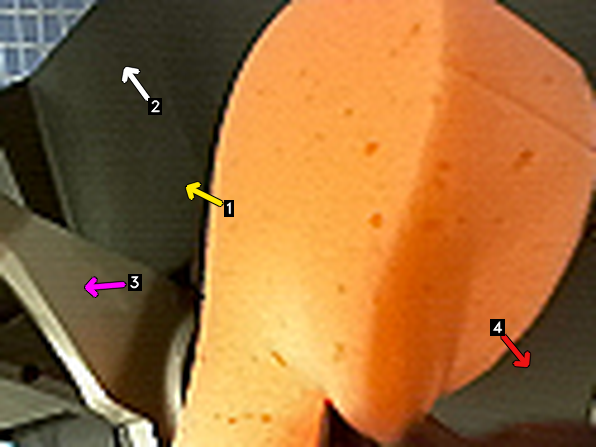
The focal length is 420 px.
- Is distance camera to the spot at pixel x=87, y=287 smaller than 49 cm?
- Yes.
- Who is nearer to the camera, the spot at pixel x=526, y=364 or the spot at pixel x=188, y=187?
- The spot at pixel x=526, y=364.
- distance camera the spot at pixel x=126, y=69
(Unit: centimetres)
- 33.7 cm.
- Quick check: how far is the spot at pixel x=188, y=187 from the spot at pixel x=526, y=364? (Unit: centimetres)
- 24.4 cm.
